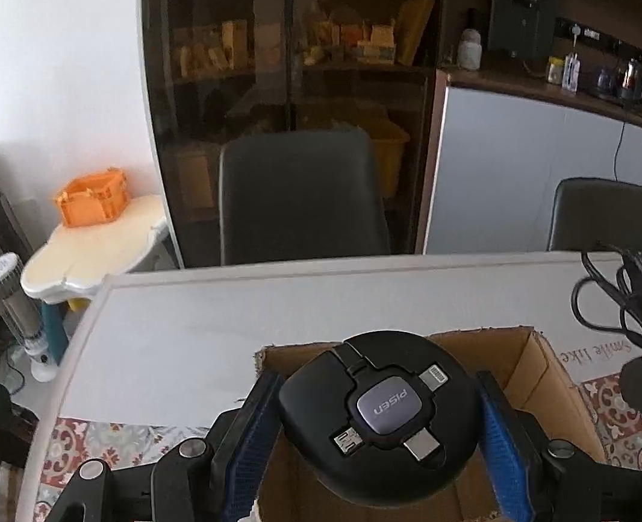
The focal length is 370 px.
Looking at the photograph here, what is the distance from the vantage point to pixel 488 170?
38.52 inches

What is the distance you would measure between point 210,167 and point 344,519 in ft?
3.568

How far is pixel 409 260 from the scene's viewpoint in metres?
0.611

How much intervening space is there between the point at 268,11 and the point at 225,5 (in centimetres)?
13.4

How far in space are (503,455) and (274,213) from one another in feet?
2.702

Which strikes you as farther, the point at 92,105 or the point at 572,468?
the point at 92,105

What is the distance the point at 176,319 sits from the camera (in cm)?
51.8

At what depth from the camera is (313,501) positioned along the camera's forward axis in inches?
11.59

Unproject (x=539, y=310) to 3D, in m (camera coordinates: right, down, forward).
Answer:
(0.336, 0.074, 0.497)

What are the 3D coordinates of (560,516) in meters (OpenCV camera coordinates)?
(0.042, 0.047, 0.045)

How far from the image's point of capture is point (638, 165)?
3.001 ft

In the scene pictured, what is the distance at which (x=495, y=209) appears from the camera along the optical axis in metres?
1.048

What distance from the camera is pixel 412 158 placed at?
1.154 m

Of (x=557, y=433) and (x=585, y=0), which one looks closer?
(x=557, y=433)

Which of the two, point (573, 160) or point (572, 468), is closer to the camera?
point (572, 468)

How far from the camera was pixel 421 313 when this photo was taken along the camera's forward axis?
1.667ft

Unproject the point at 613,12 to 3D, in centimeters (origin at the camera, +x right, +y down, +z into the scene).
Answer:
(115.4, -109.2, 91.7)

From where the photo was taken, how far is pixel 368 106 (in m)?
1.086

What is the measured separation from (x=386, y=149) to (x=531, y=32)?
0.737 m

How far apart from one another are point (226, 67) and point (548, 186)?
3.460 ft

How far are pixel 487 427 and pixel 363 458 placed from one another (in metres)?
0.035

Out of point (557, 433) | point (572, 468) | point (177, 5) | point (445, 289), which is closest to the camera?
point (572, 468)

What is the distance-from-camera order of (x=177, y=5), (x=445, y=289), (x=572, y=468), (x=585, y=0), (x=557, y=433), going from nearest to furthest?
1. (x=572, y=468)
2. (x=557, y=433)
3. (x=445, y=289)
4. (x=177, y=5)
5. (x=585, y=0)
